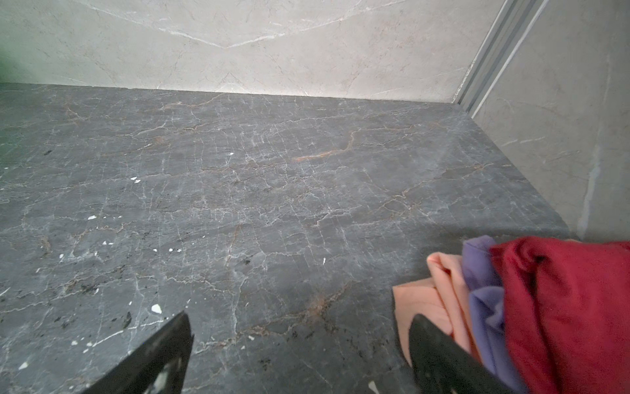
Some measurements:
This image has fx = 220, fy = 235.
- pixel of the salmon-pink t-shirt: (426, 304)
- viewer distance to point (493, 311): 124 millimeters
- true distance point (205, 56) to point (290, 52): 147 millimeters
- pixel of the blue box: Blue box not visible
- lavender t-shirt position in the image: (485, 299)
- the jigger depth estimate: No jigger visible
